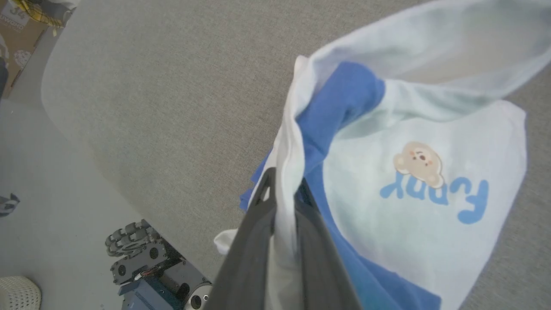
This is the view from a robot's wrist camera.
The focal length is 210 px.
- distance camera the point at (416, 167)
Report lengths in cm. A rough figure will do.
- 16 cm
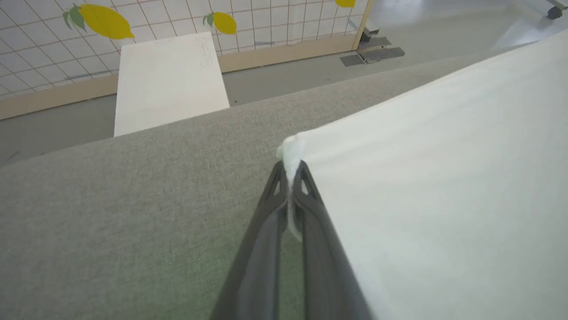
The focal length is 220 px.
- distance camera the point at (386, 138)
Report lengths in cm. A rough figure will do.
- 17 cm
